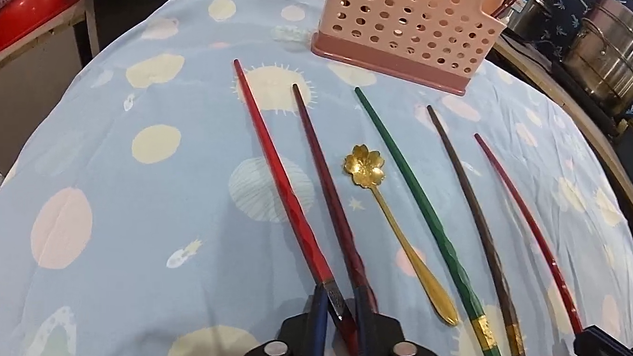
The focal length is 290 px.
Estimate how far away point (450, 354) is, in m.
0.129
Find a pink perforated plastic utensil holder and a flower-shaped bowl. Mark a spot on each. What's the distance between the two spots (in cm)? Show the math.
Pink perforated plastic utensil holder: at (410, 18), depth ~ 21.7 cm
Flower-shaped bowl: at (363, 161), depth ~ 17.3 cm
Gap in the image plane ~ 16.1 cm
Depth gap = 21.7 - 17.3 = 4.4 cm
Total distance = sqrt(gap in the image plane**2 + depth gap**2) = sqrt(16.1**2 + 4.4**2) = 16.7 cm
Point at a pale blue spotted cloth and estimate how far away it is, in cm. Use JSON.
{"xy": [130, 219], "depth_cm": 11.8}
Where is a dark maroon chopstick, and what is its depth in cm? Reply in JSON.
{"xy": [326, 177], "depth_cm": 16.7}
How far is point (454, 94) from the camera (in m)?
0.287
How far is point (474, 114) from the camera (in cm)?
27.3
